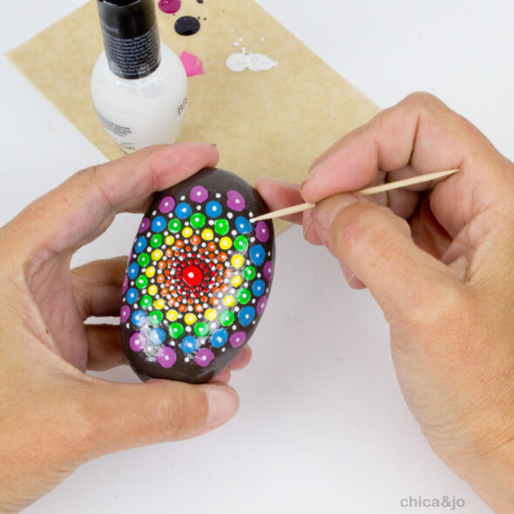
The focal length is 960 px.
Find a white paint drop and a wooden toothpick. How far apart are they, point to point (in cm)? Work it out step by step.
White paint drop: at (249, 62), depth ≈ 37.6 cm
Wooden toothpick: at (361, 192), depth ≈ 29.9 cm
Difference across the image ≈ 6.6 cm
Depth difference = 37.6 - 29.9 = 7.7 cm
Total distance = √(difference across the image² + depth difference²) = √(6.6² + 7.7²) = 10.1 cm
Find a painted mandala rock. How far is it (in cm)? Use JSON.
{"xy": [197, 278], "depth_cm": 29.1}
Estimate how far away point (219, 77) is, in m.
0.374
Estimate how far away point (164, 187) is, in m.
0.304
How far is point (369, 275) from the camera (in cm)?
27.5
